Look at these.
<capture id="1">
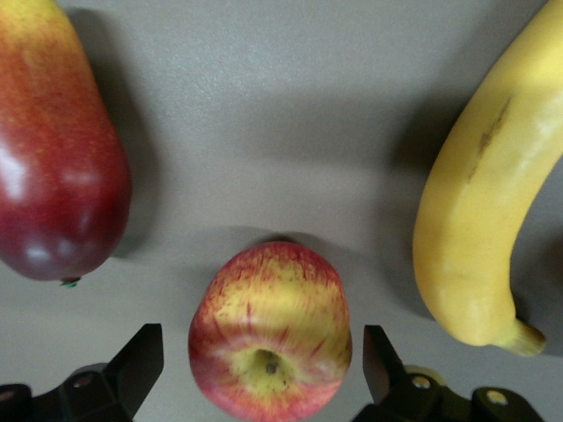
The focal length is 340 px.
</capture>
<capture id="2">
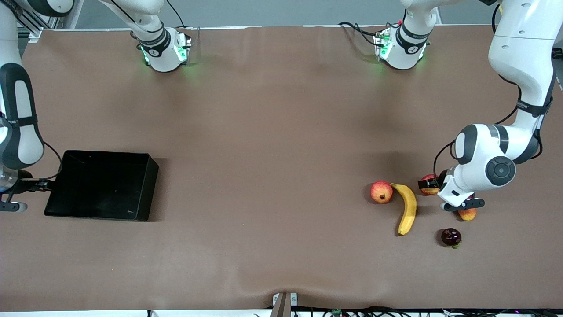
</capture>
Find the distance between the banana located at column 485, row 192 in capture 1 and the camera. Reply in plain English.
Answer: The camera depth at the banana located at column 485, row 192 in capture 1 is 128 mm.
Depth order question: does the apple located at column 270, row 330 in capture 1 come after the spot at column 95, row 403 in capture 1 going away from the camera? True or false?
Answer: True
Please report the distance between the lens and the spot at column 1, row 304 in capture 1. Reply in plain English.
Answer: The camera depth at the spot at column 1, row 304 in capture 1 is 211 mm.
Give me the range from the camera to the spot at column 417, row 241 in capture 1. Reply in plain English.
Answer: The spot at column 417, row 241 in capture 1 lies at roughly 155 mm from the camera.
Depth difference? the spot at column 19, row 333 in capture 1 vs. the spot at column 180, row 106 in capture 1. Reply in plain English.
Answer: Measured from the camera, the spot at column 19, row 333 in capture 1 sits behind the spot at column 180, row 106 in capture 1 by 53 mm.
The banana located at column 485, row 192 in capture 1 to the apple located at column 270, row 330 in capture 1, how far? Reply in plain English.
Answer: The distance of the banana located at column 485, row 192 in capture 1 from the apple located at column 270, row 330 in capture 1 is about 96 mm.
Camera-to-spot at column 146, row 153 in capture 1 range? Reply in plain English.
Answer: The z-distance from the camera to the spot at column 146, row 153 in capture 1 is 173 mm.
